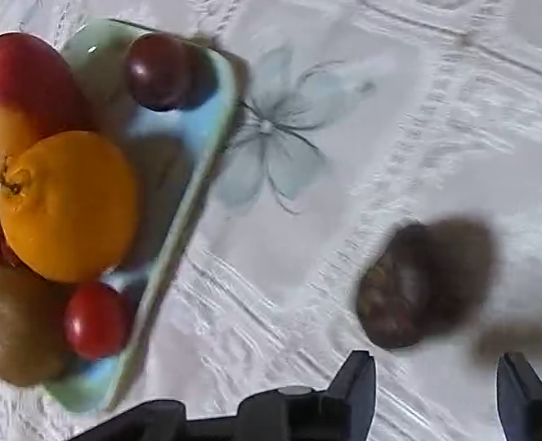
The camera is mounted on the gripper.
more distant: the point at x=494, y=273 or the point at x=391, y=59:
point at x=391, y=59
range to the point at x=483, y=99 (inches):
8
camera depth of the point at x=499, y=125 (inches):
8
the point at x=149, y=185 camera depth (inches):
12
